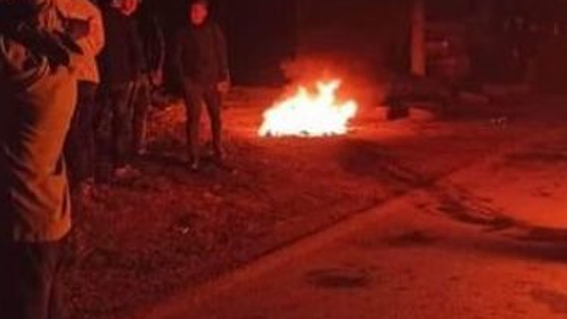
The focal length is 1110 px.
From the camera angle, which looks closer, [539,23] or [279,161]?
[279,161]

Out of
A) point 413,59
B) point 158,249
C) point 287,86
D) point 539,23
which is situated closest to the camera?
point 158,249

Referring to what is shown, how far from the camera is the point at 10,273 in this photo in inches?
172

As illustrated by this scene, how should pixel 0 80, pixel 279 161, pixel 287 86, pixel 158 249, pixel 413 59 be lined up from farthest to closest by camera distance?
pixel 413 59 > pixel 287 86 > pixel 279 161 > pixel 158 249 > pixel 0 80

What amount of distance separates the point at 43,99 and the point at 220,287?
348 cm

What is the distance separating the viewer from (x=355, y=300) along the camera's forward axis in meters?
7.32

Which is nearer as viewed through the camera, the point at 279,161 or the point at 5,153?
the point at 5,153

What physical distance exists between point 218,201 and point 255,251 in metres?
1.80

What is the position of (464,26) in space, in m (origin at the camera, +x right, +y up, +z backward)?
(4.09, 3.01, -24.81)

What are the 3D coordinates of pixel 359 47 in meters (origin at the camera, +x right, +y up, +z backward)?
(1.40, 2.08, -20.49)

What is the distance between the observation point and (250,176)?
37.7 ft

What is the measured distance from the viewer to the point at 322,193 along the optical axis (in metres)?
11.2

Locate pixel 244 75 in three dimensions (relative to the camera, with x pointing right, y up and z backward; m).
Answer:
(-0.69, 1.50, -19.97)

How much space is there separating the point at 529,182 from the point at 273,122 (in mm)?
4445

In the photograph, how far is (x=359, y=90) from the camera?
18.2 m

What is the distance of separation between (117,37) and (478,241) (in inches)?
162

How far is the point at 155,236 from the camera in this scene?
9.05 metres

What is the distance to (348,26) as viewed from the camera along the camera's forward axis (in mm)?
20547

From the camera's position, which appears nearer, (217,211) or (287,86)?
(217,211)

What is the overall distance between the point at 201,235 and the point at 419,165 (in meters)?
4.50

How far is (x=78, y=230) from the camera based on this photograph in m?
8.65

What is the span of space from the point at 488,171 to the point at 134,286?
6.39 m

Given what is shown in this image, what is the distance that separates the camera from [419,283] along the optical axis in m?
7.77
